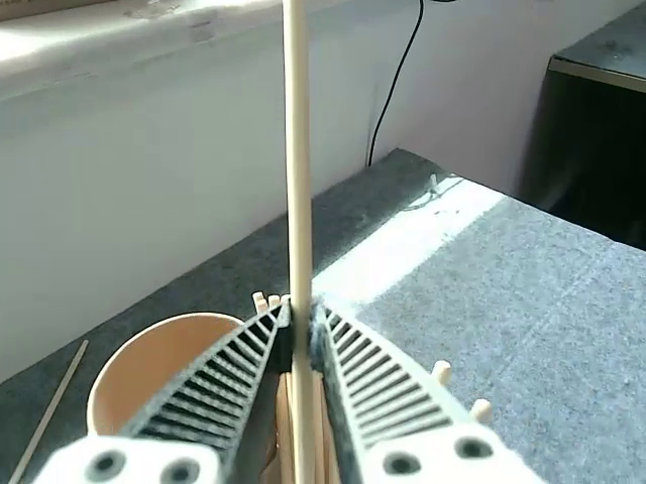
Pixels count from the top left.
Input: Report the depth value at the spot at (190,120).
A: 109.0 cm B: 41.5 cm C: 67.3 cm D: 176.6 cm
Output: B
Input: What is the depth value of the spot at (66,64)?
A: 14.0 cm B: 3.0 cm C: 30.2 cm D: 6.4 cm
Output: C
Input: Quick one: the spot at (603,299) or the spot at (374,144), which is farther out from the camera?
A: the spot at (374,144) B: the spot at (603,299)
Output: A
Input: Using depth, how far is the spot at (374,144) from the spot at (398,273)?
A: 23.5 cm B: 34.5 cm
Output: A
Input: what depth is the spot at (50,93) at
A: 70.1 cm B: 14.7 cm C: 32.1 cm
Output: C
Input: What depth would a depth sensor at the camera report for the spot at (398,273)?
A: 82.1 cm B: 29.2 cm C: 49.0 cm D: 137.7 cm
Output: C
